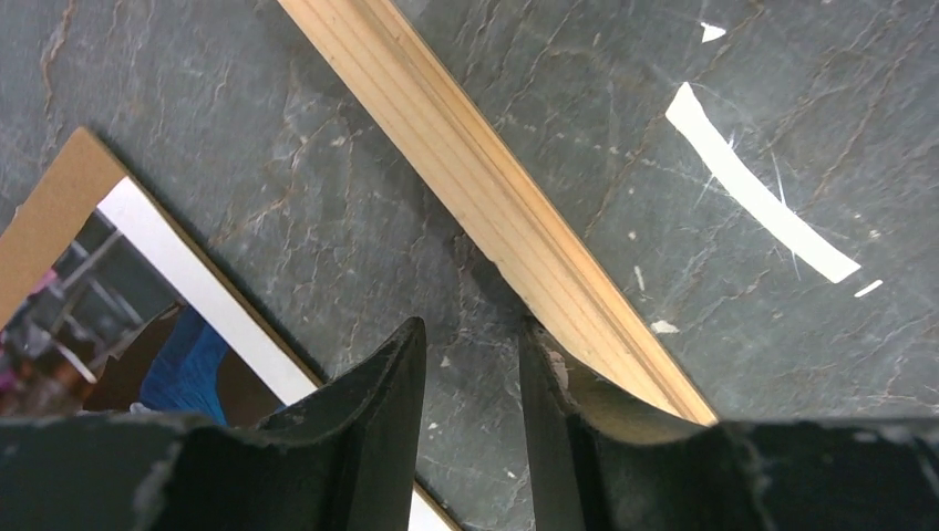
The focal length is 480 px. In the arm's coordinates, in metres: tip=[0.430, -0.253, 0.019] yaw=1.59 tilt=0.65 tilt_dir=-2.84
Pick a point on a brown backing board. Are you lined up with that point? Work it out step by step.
Brown backing board: at (55, 210)
Spot straight below the gripper: (474, 321)
Offset right in the image ≈ -0.149 m
Offset up in the image ≈ 0.034 m
Image right, in the arm's axes = (cos(yaw), sin(yaw)) = (cos(1.59), sin(1.59)) = (-0.019, 1.000)
Image up, in the arm's axes = (-sin(yaw), cos(yaw)) = (-1.000, -0.019)
Move = offset right × image right + offset up × image up = -0.149 × (-0.019, 1.000) + 0.034 × (-1.000, -0.019) = (-0.031, -0.150) m
New position = tip + move = (0.430, -0.253) + (-0.031, -0.150) = (0.399, -0.403) m
Distance to move = √((-0.031)² + (-0.150)²) = 0.153 m
Lined up (within 0.02 m)? 0.153 ≥ 0.02, so no
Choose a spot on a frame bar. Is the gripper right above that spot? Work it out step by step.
Frame bar: at (487, 188)
Spot straight below the gripper: (474, 321)
Offset right in the image ≈ 0.007 m
Offset up in the image ≈ 0.044 m
Image right, in the arm's axes = (cos(yaw), sin(yaw)) = (cos(1.59), sin(1.59)) = (-0.019, 1.000)
Image up, in the arm's axes = (-sin(yaw), cos(yaw)) = (-1.000, -0.019)
Move = offset right × image right + offset up × image up = 0.007 × (-0.019, 1.000) + 0.044 × (-1.000, -0.019) = (-0.044, 0.006) m
New position = tip + move = (0.430, -0.253) + (-0.044, 0.006) = (0.386, -0.247) m
Distance to move = √((-0.044)² + 0.006²) = 0.044 m
Lined up (within 0.02 m)? 0.044 ≥ 0.02, so no
